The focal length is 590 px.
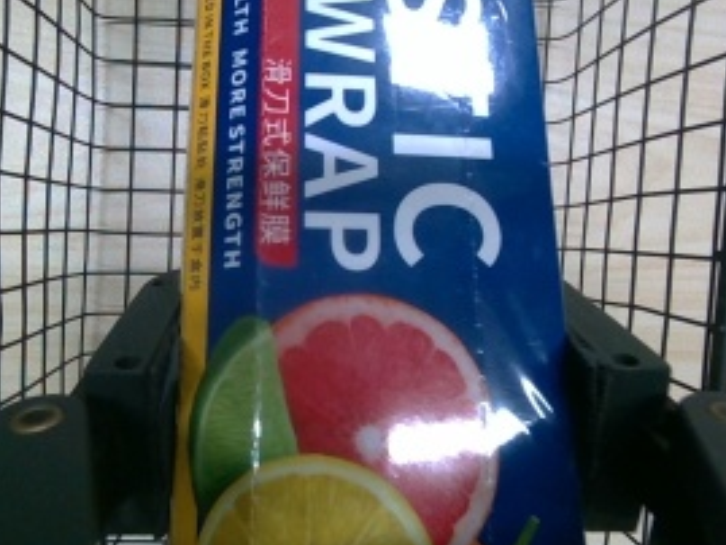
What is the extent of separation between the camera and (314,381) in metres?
0.07

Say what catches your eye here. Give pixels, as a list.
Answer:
- plastic wrap box (371, 284)

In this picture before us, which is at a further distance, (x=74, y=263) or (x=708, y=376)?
(x=74, y=263)

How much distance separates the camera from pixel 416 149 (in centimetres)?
7.7

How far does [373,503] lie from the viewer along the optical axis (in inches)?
2.62

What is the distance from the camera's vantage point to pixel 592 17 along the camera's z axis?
193 mm

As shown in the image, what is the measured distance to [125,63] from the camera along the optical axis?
0.17 m

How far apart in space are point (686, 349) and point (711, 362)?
3.79 inches

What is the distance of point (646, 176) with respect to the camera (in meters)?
0.20

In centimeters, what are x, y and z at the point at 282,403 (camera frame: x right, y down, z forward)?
(-1.0, 1.5, 6.7)

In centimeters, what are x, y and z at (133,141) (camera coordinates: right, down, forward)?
(-7.2, -4.1, 17.6)

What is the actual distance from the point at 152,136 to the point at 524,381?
5.72 inches

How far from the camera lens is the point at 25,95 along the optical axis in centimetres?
16.6

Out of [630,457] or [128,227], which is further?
[128,227]

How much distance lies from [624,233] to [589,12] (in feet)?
0.23

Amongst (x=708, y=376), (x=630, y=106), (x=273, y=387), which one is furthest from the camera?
(x=630, y=106)

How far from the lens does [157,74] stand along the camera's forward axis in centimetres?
17.6
